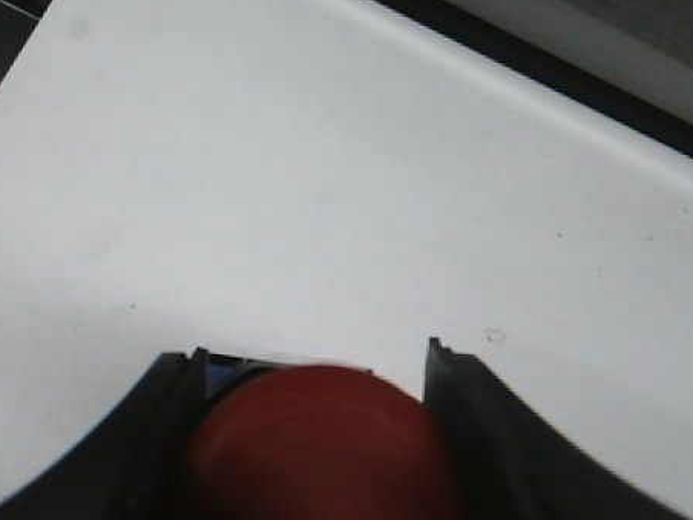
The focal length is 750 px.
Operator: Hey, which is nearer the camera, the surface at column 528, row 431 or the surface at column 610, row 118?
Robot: The surface at column 528, row 431.
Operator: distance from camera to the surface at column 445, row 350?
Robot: Approximately 12.4 centimetres.
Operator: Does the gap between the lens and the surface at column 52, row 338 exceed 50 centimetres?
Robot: No.
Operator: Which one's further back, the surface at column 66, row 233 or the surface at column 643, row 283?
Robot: The surface at column 643, row 283.
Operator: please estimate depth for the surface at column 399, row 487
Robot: Approximately 10.0 centimetres.
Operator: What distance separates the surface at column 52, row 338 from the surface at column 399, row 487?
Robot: Approximately 22.0 centimetres.
